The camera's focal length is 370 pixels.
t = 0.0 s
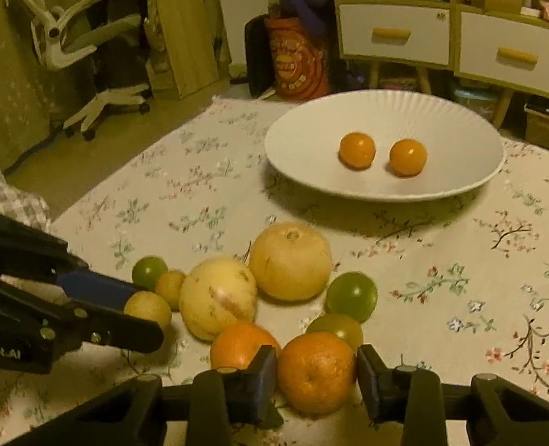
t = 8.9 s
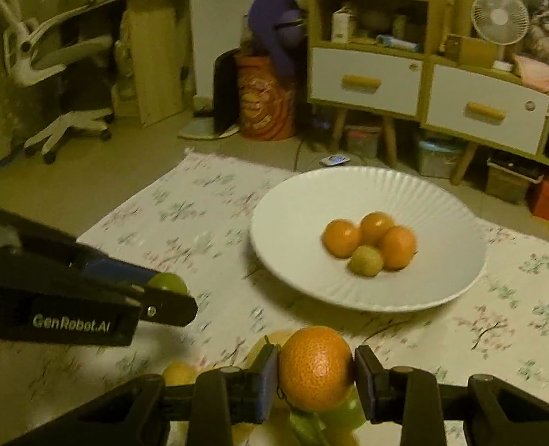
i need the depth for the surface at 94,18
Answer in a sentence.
The surface at 94,18 sits 160.2 cm from the camera.

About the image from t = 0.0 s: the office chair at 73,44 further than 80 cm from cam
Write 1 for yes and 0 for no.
1

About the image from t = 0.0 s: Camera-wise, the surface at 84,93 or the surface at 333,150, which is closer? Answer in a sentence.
Between the surface at 84,93 and the surface at 333,150, the lens is nearest to the surface at 333,150.

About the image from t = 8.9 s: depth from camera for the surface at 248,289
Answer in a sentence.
From the lens, the surface at 248,289 is about 31.0 cm away.

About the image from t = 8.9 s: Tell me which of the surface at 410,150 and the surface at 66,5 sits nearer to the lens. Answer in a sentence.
For the surface at 410,150 versus the surface at 66,5, closer to the camera is the surface at 410,150.

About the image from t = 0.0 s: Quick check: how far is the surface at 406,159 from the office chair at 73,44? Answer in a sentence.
The actual distance between the surface at 406,159 and the office chair at 73,44 is close to 176.6 cm.

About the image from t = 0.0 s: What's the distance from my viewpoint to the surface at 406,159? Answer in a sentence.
The camera depth at the surface at 406,159 is 29.7 cm.

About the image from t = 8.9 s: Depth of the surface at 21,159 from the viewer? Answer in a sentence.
The z-distance from the camera to the surface at 21,159 is 168.5 cm.

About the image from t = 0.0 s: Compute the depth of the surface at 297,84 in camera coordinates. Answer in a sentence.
The picture puts the surface at 297,84 at a depth of 138.3 cm.

